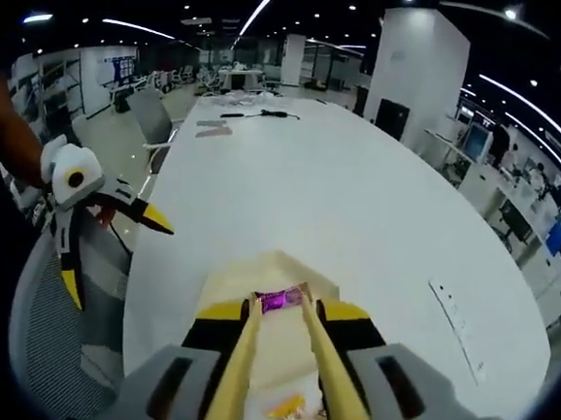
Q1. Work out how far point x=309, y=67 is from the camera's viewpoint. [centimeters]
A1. about 506 centimeters

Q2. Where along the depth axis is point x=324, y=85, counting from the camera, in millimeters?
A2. about 5341 millimeters

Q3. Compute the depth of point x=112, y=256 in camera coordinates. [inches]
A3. about 11 inches

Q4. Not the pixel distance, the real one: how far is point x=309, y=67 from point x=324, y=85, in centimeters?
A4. about 76 centimeters

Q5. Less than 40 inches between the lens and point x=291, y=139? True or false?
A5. true

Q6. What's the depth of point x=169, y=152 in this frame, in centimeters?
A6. about 61 centimeters

